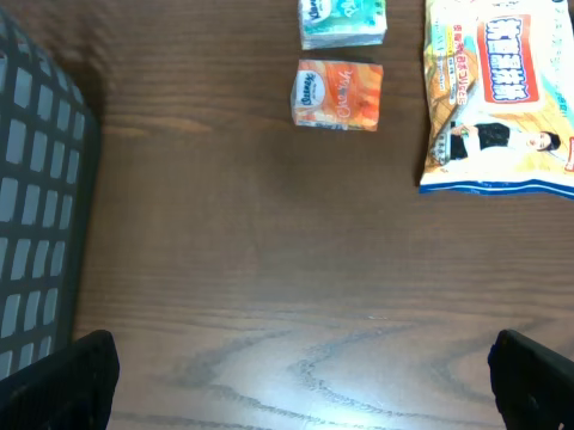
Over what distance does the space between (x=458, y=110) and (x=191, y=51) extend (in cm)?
24.5

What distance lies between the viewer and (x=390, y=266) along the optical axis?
1.083ft

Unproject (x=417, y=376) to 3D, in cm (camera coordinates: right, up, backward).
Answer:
(10.9, -13.5, -31.8)

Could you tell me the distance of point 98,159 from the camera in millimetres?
357

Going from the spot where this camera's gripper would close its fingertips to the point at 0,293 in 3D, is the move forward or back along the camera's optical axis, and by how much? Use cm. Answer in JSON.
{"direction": "forward", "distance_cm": 14.1}

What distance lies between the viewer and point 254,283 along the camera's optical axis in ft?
1.109

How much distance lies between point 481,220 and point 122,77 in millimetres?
352

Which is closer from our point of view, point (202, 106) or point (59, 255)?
point (59, 255)

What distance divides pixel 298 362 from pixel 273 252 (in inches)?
3.75

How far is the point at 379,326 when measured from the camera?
32.5cm

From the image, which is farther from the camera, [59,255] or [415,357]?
[415,357]

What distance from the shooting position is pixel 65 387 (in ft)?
0.259

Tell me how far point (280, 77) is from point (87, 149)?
179mm

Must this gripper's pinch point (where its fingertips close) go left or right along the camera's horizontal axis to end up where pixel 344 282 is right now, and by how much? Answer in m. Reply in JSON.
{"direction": "right", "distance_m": 0.048}

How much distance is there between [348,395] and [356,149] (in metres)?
0.210

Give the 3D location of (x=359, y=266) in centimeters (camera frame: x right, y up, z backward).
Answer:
(6.2, -4.5, -33.2)

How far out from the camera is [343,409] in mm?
320

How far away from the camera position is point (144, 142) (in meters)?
0.360

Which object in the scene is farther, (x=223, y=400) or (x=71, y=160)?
(x=223, y=400)

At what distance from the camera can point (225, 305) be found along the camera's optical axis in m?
0.338

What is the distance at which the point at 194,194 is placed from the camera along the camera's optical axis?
0.351 m

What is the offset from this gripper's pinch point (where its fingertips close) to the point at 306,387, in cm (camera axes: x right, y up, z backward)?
(1.4, -11.1, -22.9)

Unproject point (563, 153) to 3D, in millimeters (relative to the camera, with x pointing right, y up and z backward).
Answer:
(214, 48, -290)

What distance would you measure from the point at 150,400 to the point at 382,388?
0.197 metres

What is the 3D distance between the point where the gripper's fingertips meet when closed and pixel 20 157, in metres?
0.232
